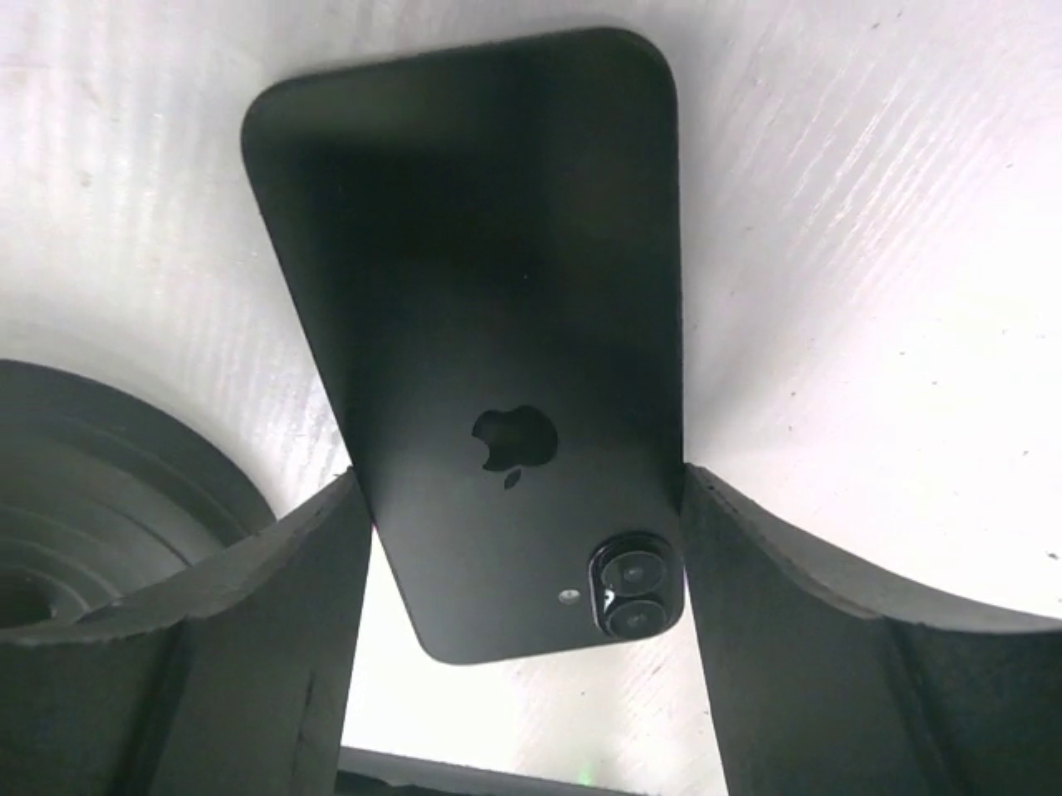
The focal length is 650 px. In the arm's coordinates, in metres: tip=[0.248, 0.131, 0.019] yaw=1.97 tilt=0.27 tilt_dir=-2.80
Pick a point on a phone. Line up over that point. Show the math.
Phone: pixel (470, 203)
Spot straight below the gripper: (527, 460)
Gap right in the image ~ -0.008 m
Gap up in the image ~ 0.065 m
Image right, in the arm's axes = (cos(yaw), sin(yaw)) = (cos(1.97), sin(1.97)) = (-0.389, 0.921)
Image up, in the arm's axes = (-sin(yaw), cos(yaw)) = (-0.921, -0.389)
Move = gap right * image right + gap up * image up = -0.008 * (-0.389, 0.921) + 0.065 * (-0.921, -0.389) = (-0.057, -0.033) m
Goal = tip + move = (0.248, 0.131) + (-0.057, -0.033) = (0.191, 0.098) m
Length of the move = sqrt((-0.057)**2 + (-0.033)**2) = 0.066 m
Already lined up (within 0.02 m)? 0.066 >= 0.02, so no
